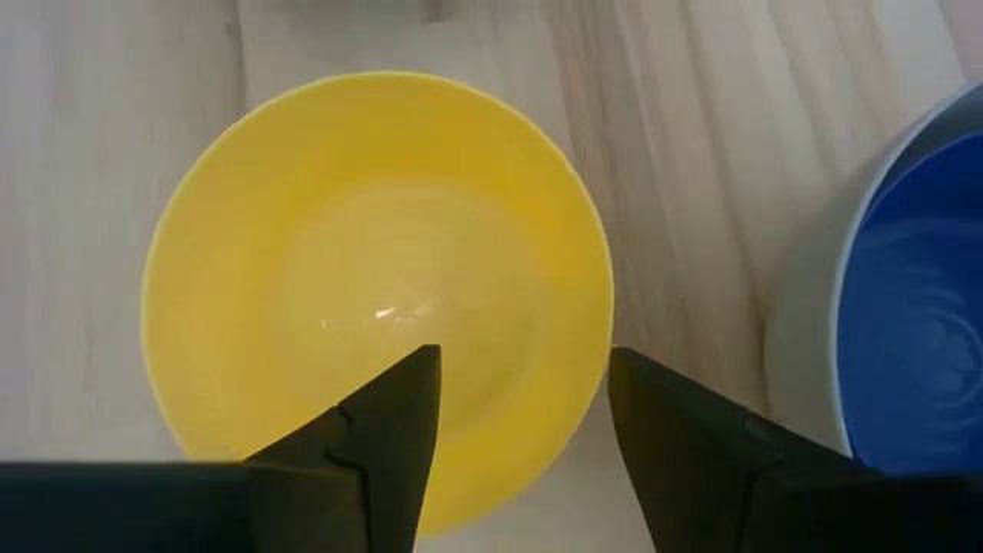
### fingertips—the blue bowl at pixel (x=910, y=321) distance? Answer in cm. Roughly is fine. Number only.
14

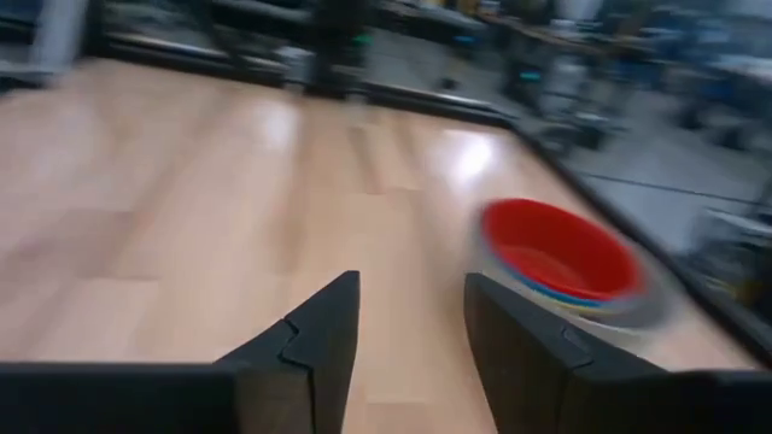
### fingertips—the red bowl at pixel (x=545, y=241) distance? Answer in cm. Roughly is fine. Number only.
27

